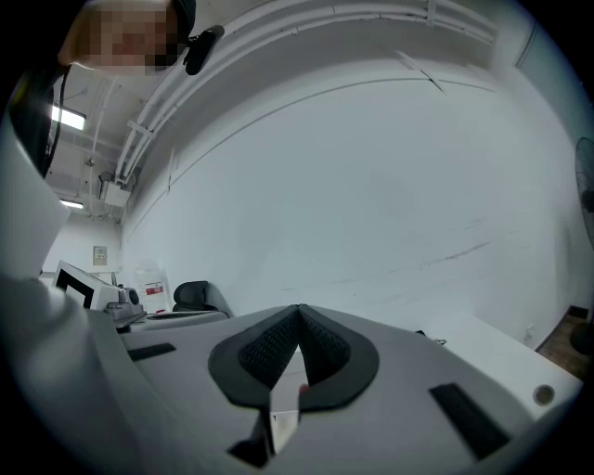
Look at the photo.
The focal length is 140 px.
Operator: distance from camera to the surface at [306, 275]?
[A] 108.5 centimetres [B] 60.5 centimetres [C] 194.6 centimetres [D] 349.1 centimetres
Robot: B
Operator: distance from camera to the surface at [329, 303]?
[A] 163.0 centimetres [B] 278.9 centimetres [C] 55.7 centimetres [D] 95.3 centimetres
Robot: C
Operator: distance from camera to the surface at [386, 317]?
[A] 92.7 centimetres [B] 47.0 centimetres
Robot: B
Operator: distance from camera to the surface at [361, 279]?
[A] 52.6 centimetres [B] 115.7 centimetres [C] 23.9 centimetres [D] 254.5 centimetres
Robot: A
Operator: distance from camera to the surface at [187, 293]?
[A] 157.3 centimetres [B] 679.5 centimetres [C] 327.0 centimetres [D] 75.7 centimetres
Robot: D
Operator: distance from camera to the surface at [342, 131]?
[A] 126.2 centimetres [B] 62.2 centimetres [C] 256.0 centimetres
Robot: B
